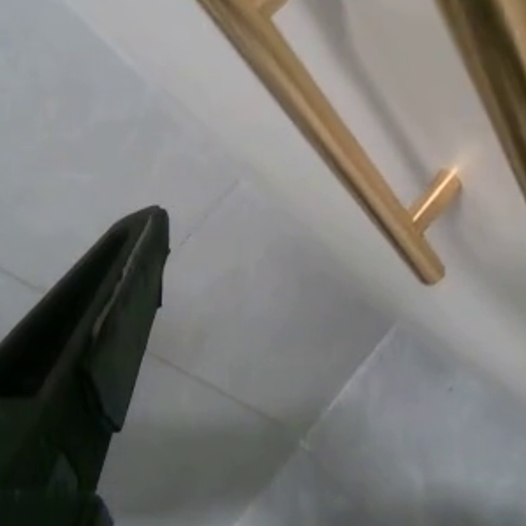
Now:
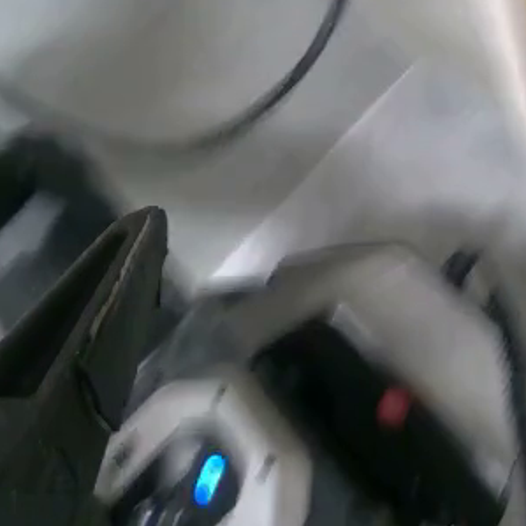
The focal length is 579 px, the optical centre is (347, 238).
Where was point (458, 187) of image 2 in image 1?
[463, 473]
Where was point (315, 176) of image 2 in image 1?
[302, 452]
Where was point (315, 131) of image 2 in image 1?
[298, 402]
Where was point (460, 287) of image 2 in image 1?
out of view
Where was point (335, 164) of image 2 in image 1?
[323, 437]
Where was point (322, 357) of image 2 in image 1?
out of view
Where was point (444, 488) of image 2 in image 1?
out of view
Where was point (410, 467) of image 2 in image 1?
out of view
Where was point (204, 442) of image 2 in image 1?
out of view
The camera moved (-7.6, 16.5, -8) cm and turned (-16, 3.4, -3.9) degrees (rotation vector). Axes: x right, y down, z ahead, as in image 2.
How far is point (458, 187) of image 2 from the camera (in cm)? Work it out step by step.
Match in image 1: (463, 473)
Lens distortion: small
With the camera's turn undone = (463, 473) rotated by (16, -3.4, 3.9) degrees = (411, 304)
Disparity in y = 304 − 187 = 117 px
Pixels from centre = 304 − 238 = 66 px
Depth = (focal length × move down − pixels from centre × move ahead) ÷ disparity = (579 × 16.5 − 66 × (-8)) ÷ 117 = (9553.5 − (-528)) ÷ 117 = 10081.5 ÷ 117 = 86.2 cm
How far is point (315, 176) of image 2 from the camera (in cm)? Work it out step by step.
Match in image 1: (302, 452)
Lens distortion: small
With the camera's turn undone = (302, 452) rotated by (16, -3.4, 3.9) degrees = (262, 278)
Disparity in y = 278 − 176 = 102 px
Pixels from centre = 278 − 238 = 40 px
Depth = (focal length × move down − pixels from centre × move ahead) ÷ disparity = (579 × 16.5 − 40 × (-8)) ÷ 102 = (9553.5 − (-320)) ÷ 102 = 9873.5 ÷ 102 = 96.8 cm
